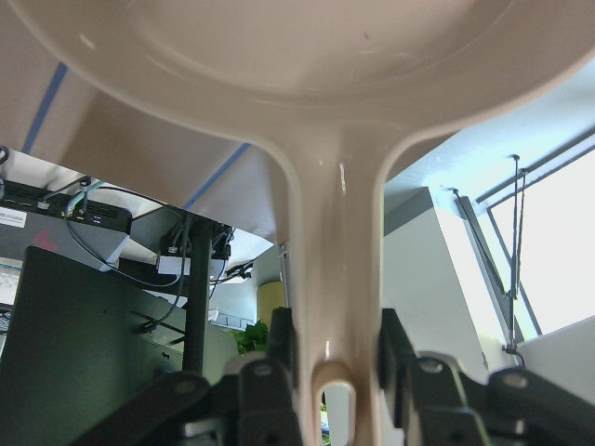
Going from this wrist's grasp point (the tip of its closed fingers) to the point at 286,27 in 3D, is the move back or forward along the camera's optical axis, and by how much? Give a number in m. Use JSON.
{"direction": "forward", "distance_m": 0.022}

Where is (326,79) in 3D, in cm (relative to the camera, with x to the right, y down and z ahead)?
(1.0, -6.2, 19.0)

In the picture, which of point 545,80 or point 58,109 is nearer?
point 545,80

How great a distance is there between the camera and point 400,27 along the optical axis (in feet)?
0.603

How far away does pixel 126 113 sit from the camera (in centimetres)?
55.1

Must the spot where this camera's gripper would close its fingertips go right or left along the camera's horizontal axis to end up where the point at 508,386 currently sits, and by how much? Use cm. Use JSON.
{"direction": "right", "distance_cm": 3.6}

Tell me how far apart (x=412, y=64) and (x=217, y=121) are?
9.1cm

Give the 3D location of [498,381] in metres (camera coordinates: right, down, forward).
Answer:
(0.046, 0.038, 0.103)

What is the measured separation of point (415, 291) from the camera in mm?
1844

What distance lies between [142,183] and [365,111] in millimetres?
557

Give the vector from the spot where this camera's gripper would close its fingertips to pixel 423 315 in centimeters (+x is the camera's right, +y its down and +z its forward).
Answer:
(47.6, 34.5, 162.9)

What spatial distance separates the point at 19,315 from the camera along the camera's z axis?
0.571 metres

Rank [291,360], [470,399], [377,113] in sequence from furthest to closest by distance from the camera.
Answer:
1. [377,113]
2. [291,360]
3. [470,399]

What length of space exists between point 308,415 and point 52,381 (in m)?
0.557

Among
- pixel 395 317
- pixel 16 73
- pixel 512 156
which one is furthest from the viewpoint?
pixel 512 156

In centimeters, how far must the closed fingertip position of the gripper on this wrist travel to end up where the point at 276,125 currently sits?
7.8

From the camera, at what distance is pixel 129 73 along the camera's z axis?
158mm

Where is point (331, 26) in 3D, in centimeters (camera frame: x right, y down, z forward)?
(1.1, -8.2, 18.2)

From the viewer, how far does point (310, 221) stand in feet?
0.483

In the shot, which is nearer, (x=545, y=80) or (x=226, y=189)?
(x=545, y=80)

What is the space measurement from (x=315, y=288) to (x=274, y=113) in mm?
72

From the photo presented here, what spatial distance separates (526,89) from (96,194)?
774 millimetres

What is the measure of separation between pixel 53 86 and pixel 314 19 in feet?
1.473

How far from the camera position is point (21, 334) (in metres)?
0.561

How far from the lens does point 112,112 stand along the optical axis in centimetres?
54.8

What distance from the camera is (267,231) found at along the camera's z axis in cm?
79.9

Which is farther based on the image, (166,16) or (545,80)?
(166,16)
